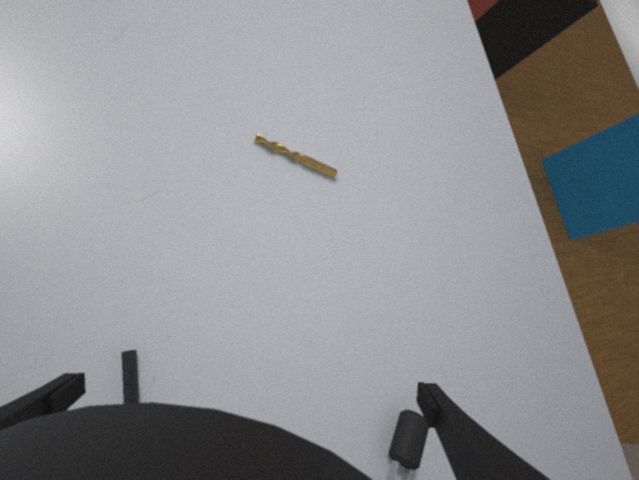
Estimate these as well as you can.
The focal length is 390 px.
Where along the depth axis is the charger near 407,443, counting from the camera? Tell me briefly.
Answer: Around 27.1 cm.
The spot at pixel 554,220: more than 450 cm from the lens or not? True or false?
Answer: false
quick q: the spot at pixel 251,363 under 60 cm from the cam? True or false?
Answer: true
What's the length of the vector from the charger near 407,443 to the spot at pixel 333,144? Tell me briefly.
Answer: 24.3 cm
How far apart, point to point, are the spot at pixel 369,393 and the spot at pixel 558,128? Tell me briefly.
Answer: 276.2 cm or so.
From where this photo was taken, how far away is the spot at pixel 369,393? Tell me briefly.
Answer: Somewhere near 28.8 cm.
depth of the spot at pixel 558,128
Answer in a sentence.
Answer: Its depth is about 246.6 cm.
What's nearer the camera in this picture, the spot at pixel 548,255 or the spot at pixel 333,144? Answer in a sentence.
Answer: The closer one is the spot at pixel 333,144.
